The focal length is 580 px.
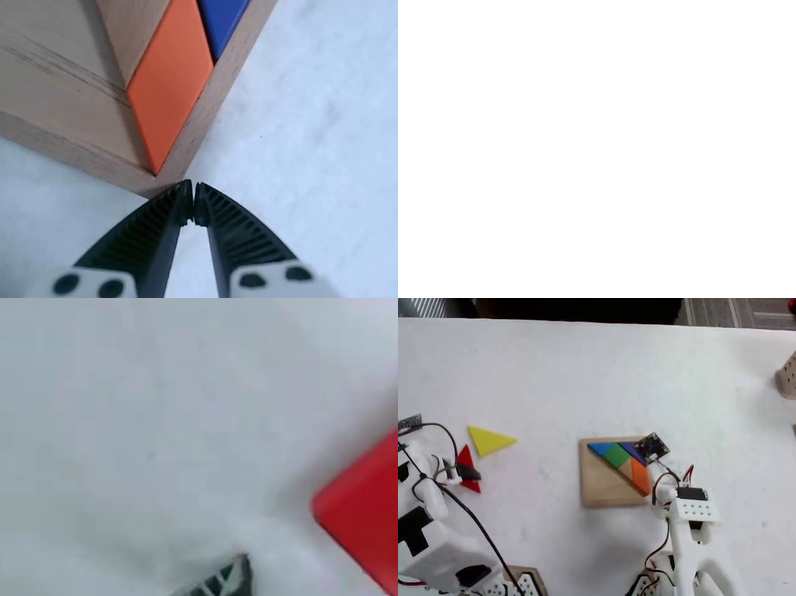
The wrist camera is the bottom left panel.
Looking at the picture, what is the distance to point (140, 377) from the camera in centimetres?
9.5

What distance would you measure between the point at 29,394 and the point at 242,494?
39 millimetres

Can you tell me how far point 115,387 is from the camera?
0.097m

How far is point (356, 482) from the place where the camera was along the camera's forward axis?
0.097 meters

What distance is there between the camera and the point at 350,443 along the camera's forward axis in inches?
3.81

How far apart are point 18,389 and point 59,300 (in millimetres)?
17

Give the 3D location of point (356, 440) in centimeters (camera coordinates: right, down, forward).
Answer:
(2.7, -0.1, 9.7)

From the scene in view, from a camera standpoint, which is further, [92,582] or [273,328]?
[92,582]

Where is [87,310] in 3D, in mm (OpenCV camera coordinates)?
(-17, -21, 92)

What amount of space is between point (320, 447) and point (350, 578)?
2.9 centimetres

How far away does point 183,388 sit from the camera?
0.313 ft

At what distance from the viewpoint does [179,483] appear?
0.337 feet

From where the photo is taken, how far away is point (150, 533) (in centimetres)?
10.8

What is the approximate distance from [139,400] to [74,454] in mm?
15

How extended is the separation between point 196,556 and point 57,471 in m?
0.029

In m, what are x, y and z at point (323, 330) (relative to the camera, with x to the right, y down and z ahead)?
(0.019, -0.018, 0.089)

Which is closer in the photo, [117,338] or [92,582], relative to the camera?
[117,338]

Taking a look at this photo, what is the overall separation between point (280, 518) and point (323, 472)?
0.012 metres

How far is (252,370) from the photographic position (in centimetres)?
9.3

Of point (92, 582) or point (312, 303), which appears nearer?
point (312, 303)

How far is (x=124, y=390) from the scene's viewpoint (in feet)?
0.317
